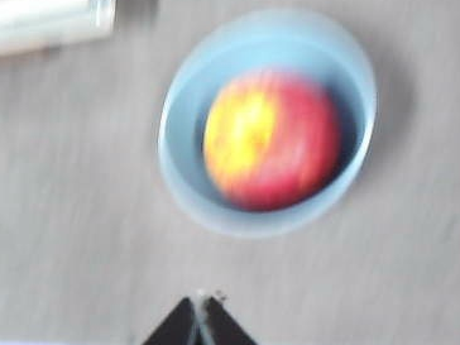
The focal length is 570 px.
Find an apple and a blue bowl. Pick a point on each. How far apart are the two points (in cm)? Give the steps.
Apple: pixel (271, 147), depth ≈ 29.2 cm
Blue bowl: pixel (307, 44), depth ≈ 32.2 cm
Gap across the image ≈ 6.5 cm
Depth gap = 32.2 − 29.2 = 3.0 cm
Total distance = √(gap across the image² + depth gap²) = √(6.5² + 3.0²) = 7.2 cm
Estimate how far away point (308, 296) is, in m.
0.33
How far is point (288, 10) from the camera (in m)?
0.38
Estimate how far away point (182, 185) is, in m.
0.33
